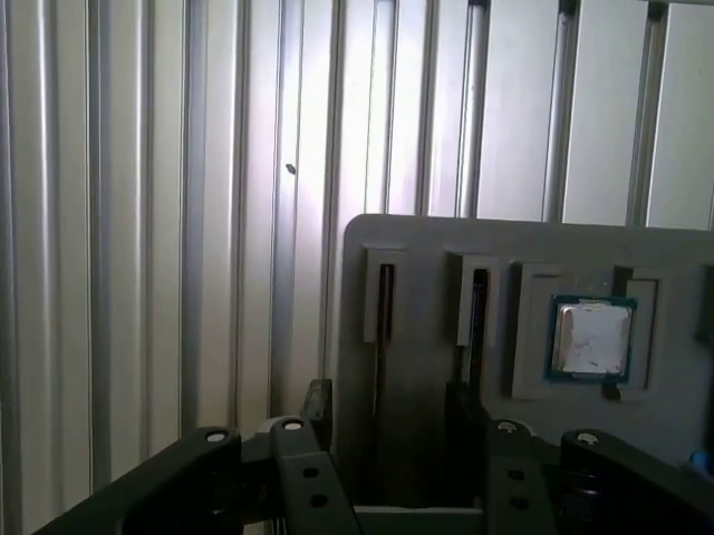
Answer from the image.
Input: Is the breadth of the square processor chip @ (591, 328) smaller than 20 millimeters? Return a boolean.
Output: false
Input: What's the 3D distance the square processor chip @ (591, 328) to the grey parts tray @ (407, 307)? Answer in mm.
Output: 76 millimeters
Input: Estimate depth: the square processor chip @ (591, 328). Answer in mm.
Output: 181 millimeters
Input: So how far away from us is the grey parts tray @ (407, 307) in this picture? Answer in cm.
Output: 18.8 centimeters
